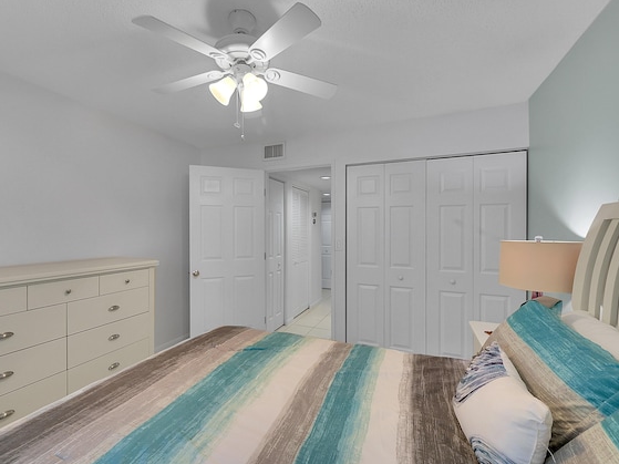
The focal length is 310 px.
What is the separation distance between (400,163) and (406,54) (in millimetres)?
1244

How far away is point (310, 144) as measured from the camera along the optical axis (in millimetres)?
3272

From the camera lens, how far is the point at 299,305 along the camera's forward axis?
187 inches

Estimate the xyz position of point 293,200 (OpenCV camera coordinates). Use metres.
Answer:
(-0.25, -0.46, 4.57)

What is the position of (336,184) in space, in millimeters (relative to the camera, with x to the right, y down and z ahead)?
(264, -491, 3193)

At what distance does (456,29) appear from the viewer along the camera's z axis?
1634mm

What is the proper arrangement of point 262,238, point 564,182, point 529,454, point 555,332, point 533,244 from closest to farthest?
point 529,454 < point 555,332 < point 533,244 < point 564,182 < point 262,238

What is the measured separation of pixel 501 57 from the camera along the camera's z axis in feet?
6.27

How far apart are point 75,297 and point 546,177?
326 centimetres

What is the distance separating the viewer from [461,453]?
2.89ft

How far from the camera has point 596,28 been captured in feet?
5.13

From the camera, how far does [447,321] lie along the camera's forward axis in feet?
9.43

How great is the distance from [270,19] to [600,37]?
1569mm

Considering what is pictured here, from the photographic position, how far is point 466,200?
2.81m

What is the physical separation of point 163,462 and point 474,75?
2.60 metres

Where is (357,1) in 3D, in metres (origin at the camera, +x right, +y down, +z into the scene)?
(0.21, -1.05, 1.41)

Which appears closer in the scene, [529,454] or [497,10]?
[529,454]

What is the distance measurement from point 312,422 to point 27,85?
2.82m

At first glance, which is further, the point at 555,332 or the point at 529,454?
the point at 555,332

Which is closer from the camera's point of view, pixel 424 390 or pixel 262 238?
pixel 424 390

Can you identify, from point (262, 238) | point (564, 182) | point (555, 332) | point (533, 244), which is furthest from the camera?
point (262, 238)

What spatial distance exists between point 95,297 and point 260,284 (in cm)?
176

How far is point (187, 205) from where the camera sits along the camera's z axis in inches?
140
